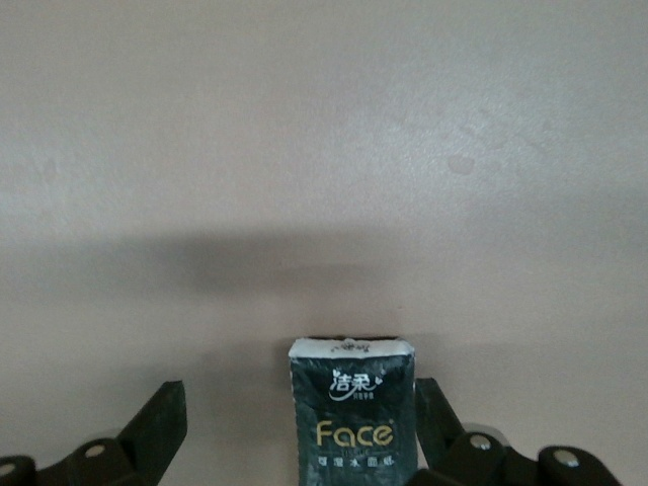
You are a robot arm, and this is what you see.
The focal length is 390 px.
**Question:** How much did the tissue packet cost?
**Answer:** I can't tell from the photo what the packet cost.

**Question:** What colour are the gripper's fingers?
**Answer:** The gripper's fingers are black.

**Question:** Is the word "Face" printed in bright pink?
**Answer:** No, the word "Face" is printed in gold.

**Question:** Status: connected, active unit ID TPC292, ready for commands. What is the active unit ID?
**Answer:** The active unit ID is TPC292.

**Question:** What's the camera's distance to the black packet at (351, 415)? Reply in plain English.
**Answer:** 0.160 m, roughly.

**Question:** distance camera pixel (179, 60)
Reply in plain English.
**Answer:** It's roughly 0.168 m from the lens.

**Question:** Pixel (369, 140) is how far from the black packet at (351, 415)? Reply in plain English.
**Answer:** It's about 0.116 m.

